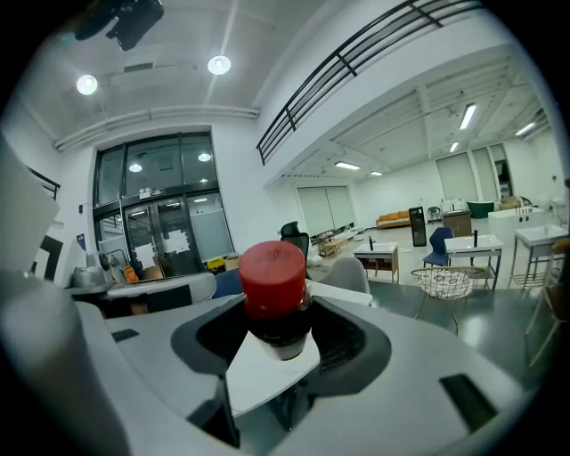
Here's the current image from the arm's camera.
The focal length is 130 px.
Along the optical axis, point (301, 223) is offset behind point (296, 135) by 7 feet.
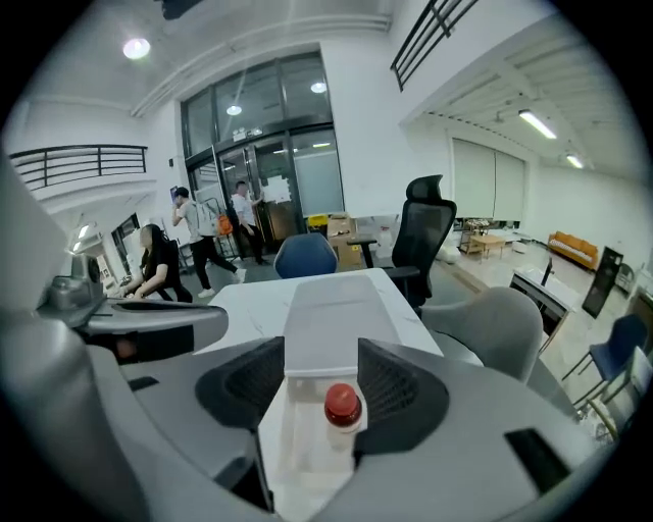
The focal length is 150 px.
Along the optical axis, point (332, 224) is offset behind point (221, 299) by 6 feet.
